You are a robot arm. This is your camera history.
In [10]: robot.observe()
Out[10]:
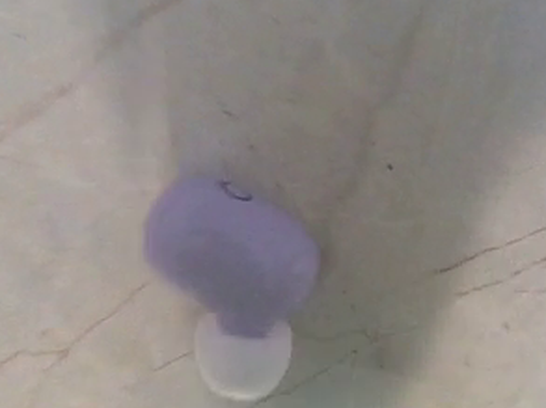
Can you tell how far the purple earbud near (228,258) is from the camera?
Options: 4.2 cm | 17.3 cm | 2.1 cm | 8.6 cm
8.6 cm
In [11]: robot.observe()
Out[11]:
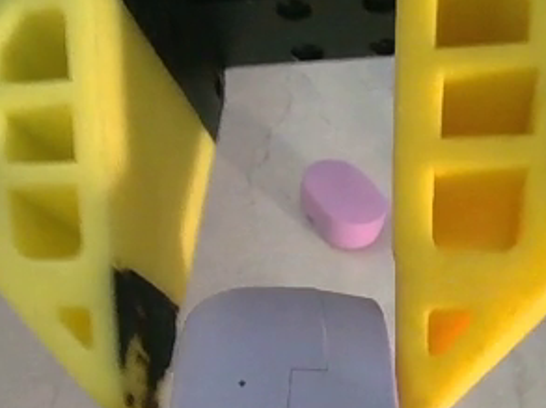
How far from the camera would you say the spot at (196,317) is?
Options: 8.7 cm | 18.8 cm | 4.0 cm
8.7 cm
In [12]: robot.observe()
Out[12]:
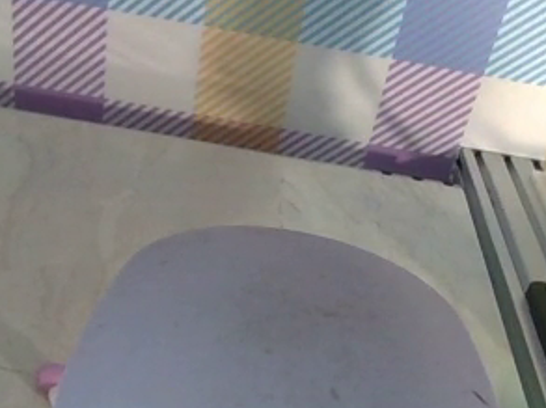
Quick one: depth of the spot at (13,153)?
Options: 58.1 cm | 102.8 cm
58.1 cm
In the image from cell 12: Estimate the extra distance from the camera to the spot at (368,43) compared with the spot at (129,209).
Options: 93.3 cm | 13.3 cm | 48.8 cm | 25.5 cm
13.3 cm
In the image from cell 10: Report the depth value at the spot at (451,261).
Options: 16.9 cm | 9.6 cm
9.6 cm
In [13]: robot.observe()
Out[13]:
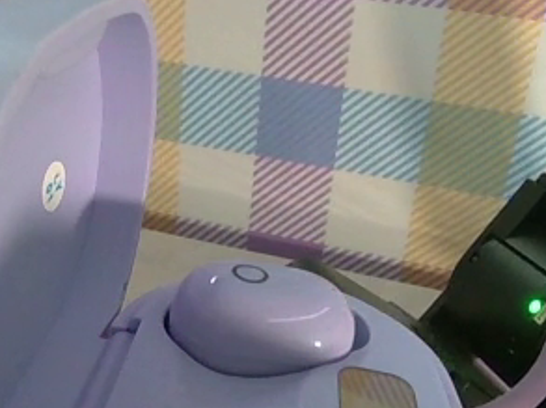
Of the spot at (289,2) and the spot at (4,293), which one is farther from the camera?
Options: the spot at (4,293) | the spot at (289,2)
the spot at (289,2)
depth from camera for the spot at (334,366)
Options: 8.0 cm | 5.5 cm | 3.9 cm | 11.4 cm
8.0 cm
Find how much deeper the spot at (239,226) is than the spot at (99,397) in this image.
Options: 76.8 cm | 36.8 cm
76.8 cm
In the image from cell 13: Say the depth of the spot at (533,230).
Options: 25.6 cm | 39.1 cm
25.6 cm
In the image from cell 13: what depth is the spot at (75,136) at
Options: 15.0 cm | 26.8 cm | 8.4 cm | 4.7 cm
8.4 cm
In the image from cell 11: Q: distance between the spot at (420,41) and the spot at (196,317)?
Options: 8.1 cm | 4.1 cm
4.1 cm
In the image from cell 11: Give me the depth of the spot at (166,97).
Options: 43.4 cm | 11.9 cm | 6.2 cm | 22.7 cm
11.9 cm
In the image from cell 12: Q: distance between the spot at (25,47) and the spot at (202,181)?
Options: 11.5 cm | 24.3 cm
24.3 cm
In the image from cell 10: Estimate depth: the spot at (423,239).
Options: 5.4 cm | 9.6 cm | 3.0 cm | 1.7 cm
9.6 cm
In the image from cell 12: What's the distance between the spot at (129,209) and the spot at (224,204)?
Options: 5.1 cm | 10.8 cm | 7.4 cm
7.4 cm
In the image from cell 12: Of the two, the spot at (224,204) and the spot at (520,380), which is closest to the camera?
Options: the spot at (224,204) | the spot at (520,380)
the spot at (520,380)
